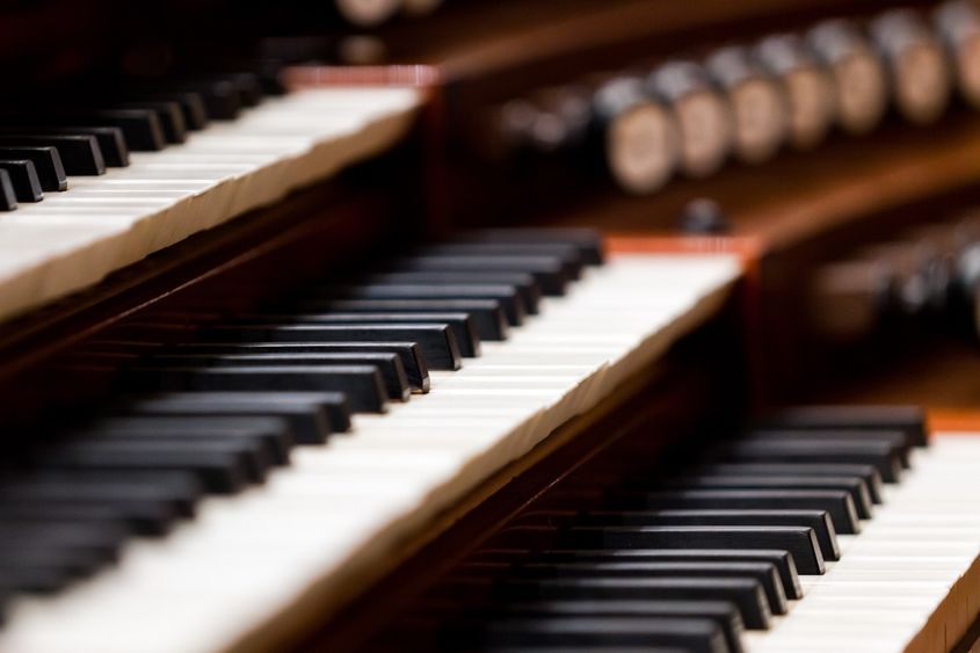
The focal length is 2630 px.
* **the orange wooden strip at (360, 75) distance from the black key at (673, 538):** 21 cm.
* **camera-to-orange wooden strip at (360, 75) distance:** 83 cm.
* **camera depth of the black key at (673, 538):** 69 cm.
